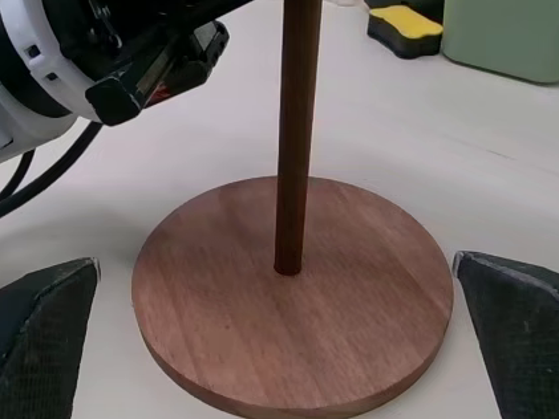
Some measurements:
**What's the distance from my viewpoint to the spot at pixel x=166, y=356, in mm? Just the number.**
194

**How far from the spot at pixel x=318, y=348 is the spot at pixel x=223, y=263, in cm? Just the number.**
5.9

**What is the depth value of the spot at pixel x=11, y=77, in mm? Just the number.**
169

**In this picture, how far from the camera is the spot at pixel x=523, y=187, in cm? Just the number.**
28.8

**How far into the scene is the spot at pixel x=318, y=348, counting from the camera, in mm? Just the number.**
196

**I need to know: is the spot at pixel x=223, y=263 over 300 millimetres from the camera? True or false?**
False

